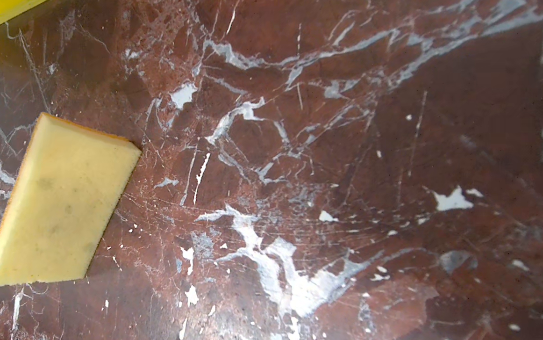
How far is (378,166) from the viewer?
6.46 inches

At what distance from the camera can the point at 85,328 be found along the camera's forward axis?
0.731 ft

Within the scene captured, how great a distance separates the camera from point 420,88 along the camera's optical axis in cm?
16.2

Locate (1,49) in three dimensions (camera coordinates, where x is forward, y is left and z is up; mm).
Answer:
(322, 321, 138)

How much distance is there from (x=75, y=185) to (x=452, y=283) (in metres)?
0.211

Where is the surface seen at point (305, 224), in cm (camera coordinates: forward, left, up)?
(17.2, -1.6, -2.7)

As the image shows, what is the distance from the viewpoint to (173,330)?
0.193 metres

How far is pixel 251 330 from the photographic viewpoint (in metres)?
0.175

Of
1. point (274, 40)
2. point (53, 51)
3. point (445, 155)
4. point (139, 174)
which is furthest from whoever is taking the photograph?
point (53, 51)

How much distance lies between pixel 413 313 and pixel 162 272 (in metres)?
0.142

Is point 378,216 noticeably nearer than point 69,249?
Yes

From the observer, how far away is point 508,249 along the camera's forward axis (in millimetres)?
145

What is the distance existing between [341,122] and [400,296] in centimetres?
8.0

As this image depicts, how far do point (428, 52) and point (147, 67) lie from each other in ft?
0.565

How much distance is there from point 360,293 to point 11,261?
214 mm

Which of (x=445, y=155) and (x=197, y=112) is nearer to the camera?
(x=445, y=155)

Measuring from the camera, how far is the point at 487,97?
0.505 feet

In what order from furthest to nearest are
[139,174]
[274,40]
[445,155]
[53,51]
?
[53,51] → [139,174] → [274,40] → [445,155]

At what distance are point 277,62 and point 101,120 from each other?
15.3 centimetres

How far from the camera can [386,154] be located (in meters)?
0.164

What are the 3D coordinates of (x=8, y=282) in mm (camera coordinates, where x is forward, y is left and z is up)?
(180, 182, -73)

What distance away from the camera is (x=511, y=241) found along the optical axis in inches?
5.71

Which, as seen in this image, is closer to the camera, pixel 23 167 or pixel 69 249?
pixel 23 167
